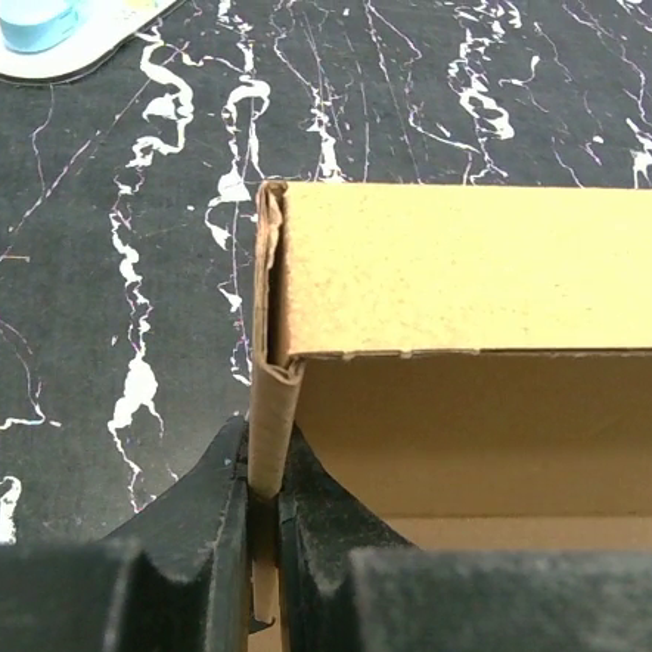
is the cardboard near column 543, row 419 on the gripper's right side
Reply YES or NO.
=> YES
